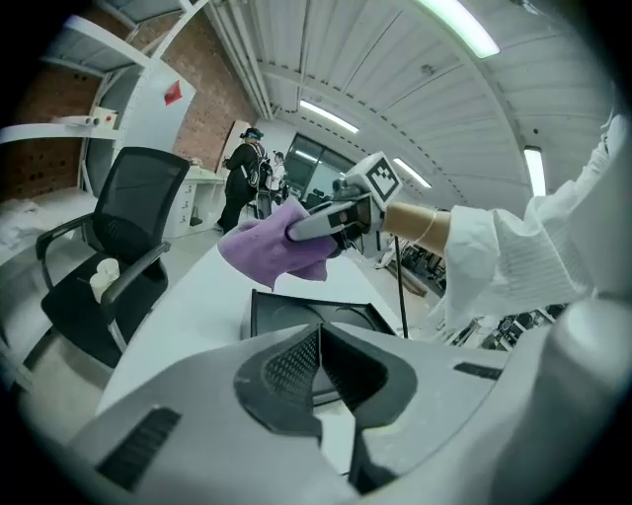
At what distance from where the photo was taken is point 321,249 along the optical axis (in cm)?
22.1

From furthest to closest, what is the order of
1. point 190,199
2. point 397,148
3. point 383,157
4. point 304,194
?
point 304,194, point 397,148, point 190,199, point 383,157

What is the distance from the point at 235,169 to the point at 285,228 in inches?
75.60

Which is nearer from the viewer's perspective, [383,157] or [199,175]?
[383,157]

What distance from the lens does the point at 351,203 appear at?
7.80 inches

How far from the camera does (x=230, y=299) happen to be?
0.893 ft

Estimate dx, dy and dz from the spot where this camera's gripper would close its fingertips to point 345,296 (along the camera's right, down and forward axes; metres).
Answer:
(0.085, 0.098, 0.373)

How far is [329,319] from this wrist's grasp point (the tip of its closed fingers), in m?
0.124

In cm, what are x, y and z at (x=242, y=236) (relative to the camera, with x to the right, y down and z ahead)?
(-9.6, -2.0, 18.0)

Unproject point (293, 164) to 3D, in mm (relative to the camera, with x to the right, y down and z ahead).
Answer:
(-726, -2686, 4178)

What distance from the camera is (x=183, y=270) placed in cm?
120.1

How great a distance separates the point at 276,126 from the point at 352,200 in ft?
16.302

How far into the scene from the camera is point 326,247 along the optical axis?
223 millimetres

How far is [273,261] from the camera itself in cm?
20.0

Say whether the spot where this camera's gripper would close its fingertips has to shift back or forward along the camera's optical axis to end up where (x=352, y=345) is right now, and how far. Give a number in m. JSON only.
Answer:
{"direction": "back", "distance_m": 0.035}

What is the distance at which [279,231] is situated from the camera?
0.629 feet

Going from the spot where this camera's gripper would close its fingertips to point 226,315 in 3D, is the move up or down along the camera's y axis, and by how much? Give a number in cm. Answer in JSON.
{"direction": "down", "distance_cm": 6.4}

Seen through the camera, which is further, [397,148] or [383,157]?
[397,148]

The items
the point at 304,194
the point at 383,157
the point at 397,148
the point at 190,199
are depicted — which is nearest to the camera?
the point at 383,157

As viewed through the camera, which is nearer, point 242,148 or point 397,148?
point 242,148

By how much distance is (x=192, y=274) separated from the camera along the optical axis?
0.262 m

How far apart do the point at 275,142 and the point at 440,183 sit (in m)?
4.638

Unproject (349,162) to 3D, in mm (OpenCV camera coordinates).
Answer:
(1032, -2922, 4403)

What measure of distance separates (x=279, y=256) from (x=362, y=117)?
124.64 inches

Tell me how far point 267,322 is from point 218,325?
121mm

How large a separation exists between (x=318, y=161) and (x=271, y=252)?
493.7 centimetres

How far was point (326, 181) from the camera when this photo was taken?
4.526 m
